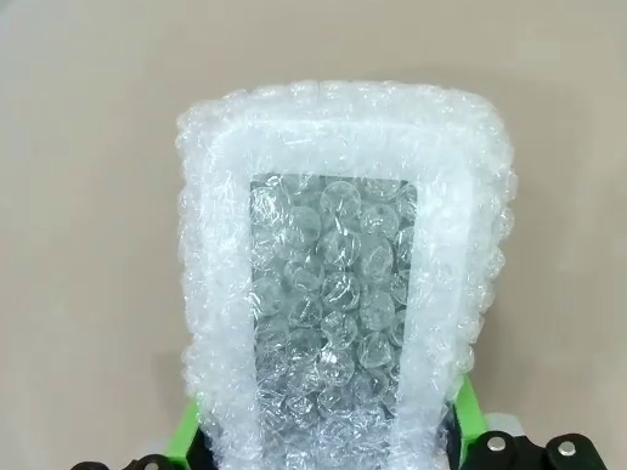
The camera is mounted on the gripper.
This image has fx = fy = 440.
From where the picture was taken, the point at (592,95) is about 6.1 inches away.
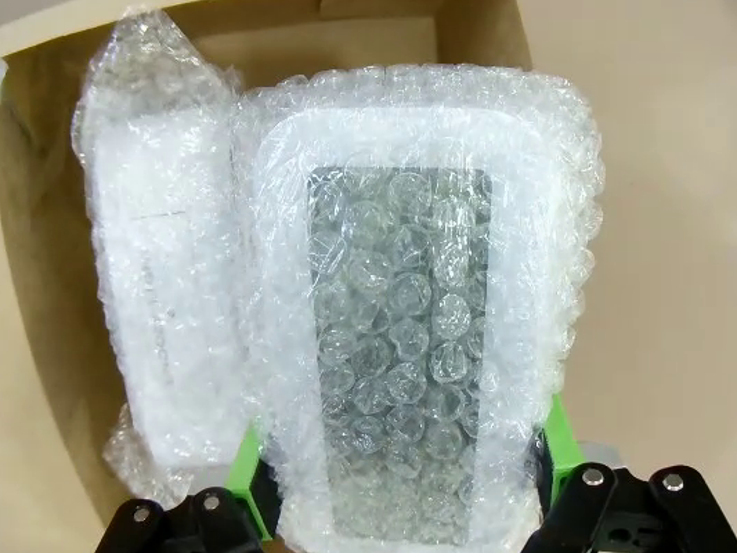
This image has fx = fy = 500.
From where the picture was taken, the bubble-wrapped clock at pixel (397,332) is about 4.1 inches away.
